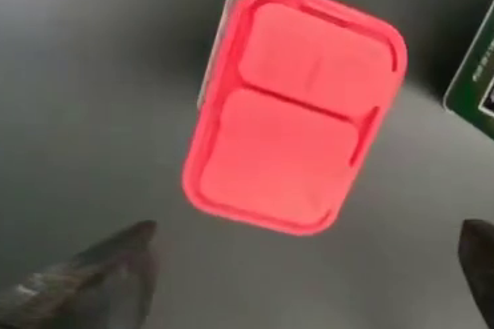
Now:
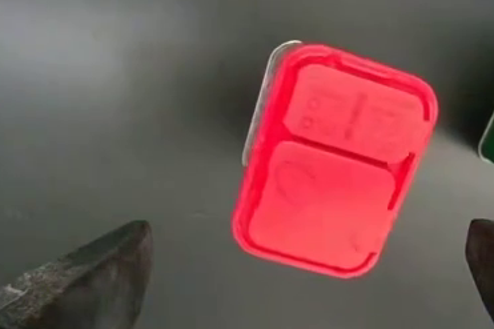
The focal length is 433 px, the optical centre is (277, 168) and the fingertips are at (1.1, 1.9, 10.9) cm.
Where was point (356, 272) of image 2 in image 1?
[314, 229]
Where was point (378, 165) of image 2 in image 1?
[340, 119]
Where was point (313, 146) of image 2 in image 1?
[271, 96]
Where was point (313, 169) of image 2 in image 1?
[270, 122]
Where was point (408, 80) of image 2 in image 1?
[375, 26]
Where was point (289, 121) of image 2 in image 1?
[245, 69]
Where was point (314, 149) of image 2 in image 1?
[272, 100]
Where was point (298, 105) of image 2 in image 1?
[256, 51]
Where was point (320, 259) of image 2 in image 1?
[276, 215]
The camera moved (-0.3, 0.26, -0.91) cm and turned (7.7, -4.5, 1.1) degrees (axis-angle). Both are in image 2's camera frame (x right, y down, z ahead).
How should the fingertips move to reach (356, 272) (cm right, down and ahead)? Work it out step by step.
Match in image 1: (314, 229)
Lens distortion: small
Corrected for the turn = (314, 229) rotated by (-7.7, 4.5, -1.1) degrees = (352, 290)
Shift in y = 290 − 272 = 18 px
Pixels from centre = 290 − 168 = 122 px
Depth = (focal length × move down − pixels from centre × move ahead) ÷ shift = (433 × 0.26 − 122 × (-0.91)) ÷ 18 = (112.58 − (-111.02)) ÷ 18 = 223.6 ÷ 18 = 12.4 cm
Right of the camera = (x − centre x) × depth ÷ focal length = (356 − 277) × 12.4 ÷ 433 = 2.3 cm
Down from the camera = (y − centre y) × depth ÷ focal length = (272 − 168) × 12.4 ÷ 433 = 3.0 cm
From the fingertips = (right, down, depth) − fingertips = (2.3, 3.0, 12.4) − (1.1, 1.9, 10.9) = (1.2, 1.1, 1.5) cm
Between the fingers? maybe
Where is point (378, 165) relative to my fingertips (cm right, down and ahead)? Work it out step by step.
Match in image 1: (340, 119)
Lens distortion: small
Corrected for the turn = (340, 119) rotated by (-7.7, 4.5, -1.1) degrees = (374, 176)
Shift in y = 176 − 165 = 11 px
Pixels from centre = 176 − 168 = 8 px
Depth = (focal length × move down − pixels from centre × move ahead) ÷ shift = (433 × 0.26 − 8 × (-0.91)) ÷ 11 = (112.58 − (-7.28)) ÷ 11 = 119.86 ÷ 11 = 10.9 cm
Right of the camera = (x − centre x) × depth ÷ focal length = (378 − 277) × 10.9 ÷ 433 = 2.5 cm
Down from the camera = (y − centre y) × depth ÷ focal length = (165 − 168) × 10.9 ÷ 433 = -0.1 cm
From the fingertips = (right, down, depth) − fingertips = (2.5, -0.1, 10.9) − (1.1, 1.9, 10.9) = (1.4, -2.0, 0.0) cm
Between the fingers? no
